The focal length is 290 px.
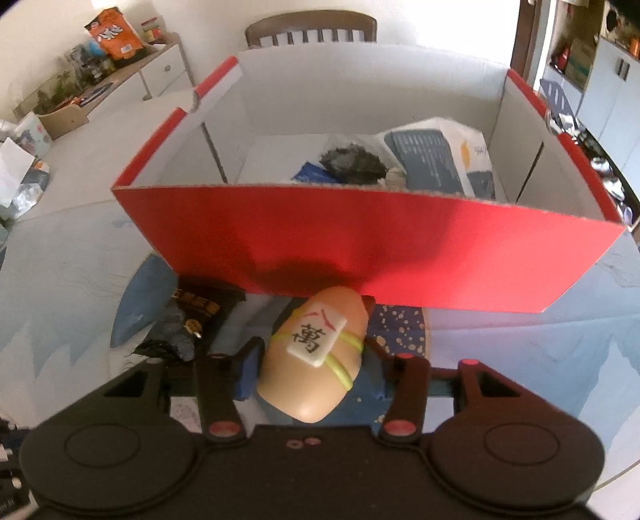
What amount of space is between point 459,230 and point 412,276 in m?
0.047

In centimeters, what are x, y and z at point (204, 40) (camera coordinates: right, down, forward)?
(-41.9, -89.3, 82.8)

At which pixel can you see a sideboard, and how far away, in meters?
[132,76], 0.626 meters

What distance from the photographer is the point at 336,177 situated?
24.7 cm

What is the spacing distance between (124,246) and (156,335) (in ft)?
0.468

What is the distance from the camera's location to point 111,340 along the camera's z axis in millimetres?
203

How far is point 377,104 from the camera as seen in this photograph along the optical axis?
0.878 feet

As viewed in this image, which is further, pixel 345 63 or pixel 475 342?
pixel 345 63

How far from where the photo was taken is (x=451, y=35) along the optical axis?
74.0 centimetres

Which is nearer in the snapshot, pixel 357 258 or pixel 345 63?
pixel 357 258

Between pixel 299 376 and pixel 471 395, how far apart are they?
0.067 m

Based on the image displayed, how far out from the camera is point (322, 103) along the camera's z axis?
27.7 cm

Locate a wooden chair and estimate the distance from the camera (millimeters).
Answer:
(312, 21), 749 millimeters

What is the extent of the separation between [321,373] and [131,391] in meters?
0.071

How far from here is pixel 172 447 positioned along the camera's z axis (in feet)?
0.154

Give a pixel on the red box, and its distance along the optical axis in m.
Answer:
(380, 260), 0.149 m

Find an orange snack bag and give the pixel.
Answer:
(114, 34)

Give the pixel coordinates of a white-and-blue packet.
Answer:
[435, 156]

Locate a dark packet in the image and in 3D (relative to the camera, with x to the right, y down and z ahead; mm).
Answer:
(352,164), at (33, -91, 236)

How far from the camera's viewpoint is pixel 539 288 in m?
0.147

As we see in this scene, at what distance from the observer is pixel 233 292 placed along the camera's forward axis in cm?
20.1

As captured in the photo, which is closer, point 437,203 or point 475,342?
point 437,203

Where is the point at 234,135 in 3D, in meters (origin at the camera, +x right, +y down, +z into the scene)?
(-0.077, -0.135, 0.262)
